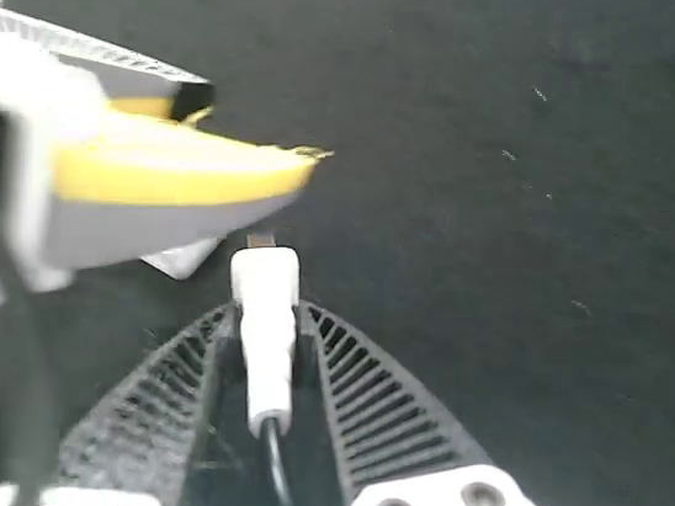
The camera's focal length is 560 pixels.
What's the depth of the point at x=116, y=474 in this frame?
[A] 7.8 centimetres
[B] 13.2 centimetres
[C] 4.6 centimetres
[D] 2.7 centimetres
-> A
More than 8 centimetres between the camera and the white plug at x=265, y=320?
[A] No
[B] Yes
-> B
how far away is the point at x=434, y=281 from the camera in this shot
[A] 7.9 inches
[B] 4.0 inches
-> A
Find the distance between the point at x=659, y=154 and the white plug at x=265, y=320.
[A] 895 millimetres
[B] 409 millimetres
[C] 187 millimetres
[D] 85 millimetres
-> C
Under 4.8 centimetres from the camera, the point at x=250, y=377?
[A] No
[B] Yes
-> A
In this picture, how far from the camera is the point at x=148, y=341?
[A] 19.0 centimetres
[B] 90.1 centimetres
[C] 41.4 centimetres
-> A
